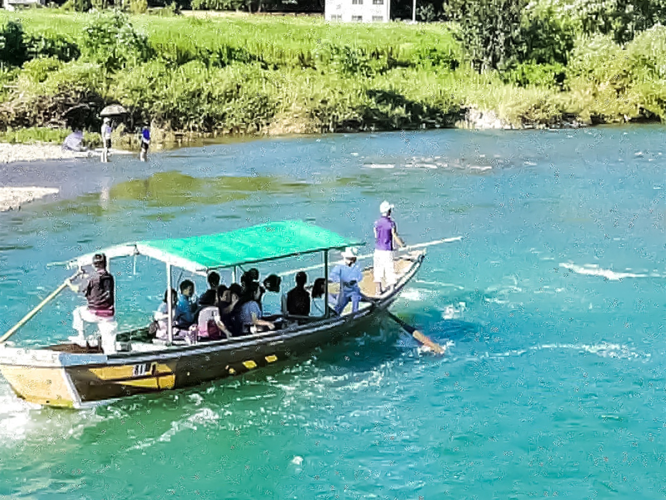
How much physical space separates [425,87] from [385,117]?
5.95 meters

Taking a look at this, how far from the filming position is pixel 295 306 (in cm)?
1700

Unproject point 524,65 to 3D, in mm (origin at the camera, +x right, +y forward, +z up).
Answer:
(14775, 69000, 14223)

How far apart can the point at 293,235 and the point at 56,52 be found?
5110 centimetres

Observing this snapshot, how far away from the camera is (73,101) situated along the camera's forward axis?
2099 inches

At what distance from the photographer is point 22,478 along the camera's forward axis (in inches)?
500

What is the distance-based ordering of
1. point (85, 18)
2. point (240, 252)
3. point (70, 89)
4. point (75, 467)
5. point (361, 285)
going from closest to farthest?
1. point (75, 467)
2. point (240, 252)
3. point (361, 285)
4. point (70, 89)
5. point (85, 18)

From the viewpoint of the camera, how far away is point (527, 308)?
20.9 metres

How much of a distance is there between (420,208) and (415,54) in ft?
140

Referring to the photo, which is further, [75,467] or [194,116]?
[194,116]

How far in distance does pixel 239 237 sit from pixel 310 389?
3285mm

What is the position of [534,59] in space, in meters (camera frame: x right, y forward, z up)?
(15.74, 69.94, 14.93)

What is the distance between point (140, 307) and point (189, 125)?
37366 mm

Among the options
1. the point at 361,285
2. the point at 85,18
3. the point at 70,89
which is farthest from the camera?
the point at 85,18

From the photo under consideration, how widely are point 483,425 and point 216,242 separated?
19.1 feet

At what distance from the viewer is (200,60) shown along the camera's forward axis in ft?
216

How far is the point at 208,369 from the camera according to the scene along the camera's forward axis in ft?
50.1

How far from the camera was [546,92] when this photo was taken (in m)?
61.8

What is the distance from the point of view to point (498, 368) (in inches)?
675

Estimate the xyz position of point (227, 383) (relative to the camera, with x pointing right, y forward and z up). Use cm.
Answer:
(-185, 1570, -235)

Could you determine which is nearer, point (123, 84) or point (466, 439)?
point (466, 439)

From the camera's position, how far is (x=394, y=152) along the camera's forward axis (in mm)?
48062
